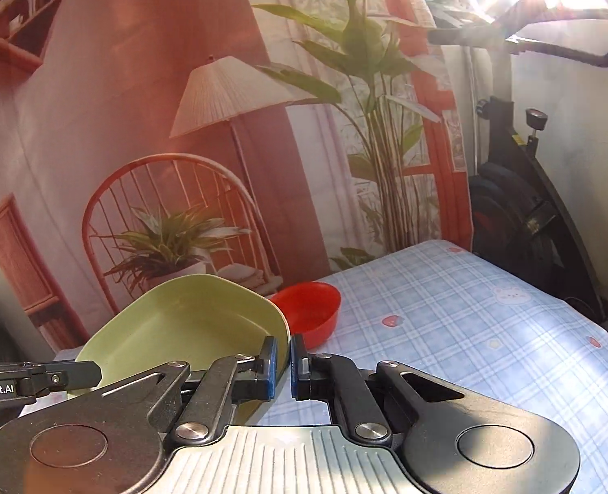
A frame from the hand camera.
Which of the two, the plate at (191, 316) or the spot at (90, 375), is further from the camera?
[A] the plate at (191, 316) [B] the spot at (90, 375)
A
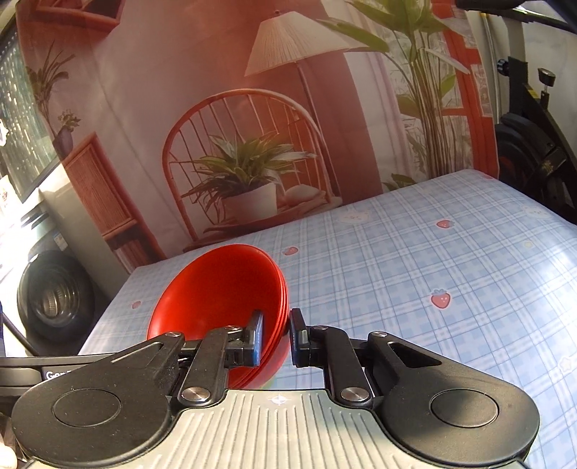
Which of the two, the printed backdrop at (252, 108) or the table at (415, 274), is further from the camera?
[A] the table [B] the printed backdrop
B
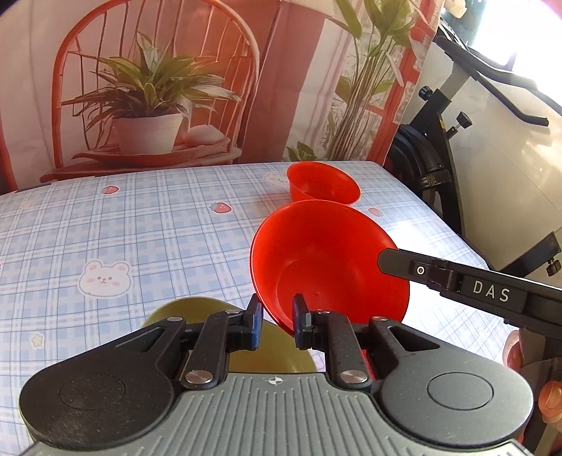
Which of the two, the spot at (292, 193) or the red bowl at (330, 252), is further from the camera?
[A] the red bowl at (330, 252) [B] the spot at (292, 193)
B
